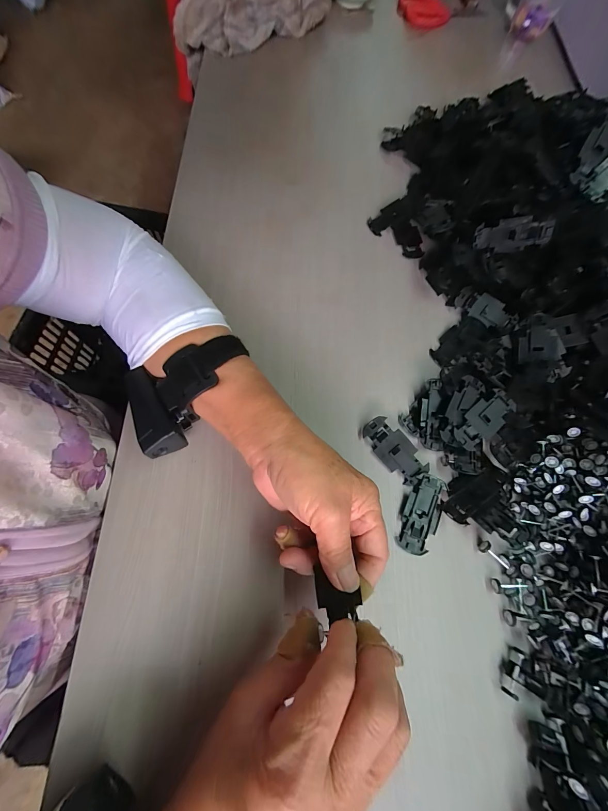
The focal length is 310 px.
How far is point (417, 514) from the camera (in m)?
0.254
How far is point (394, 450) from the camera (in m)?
0.268
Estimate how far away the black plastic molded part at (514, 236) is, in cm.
29.1
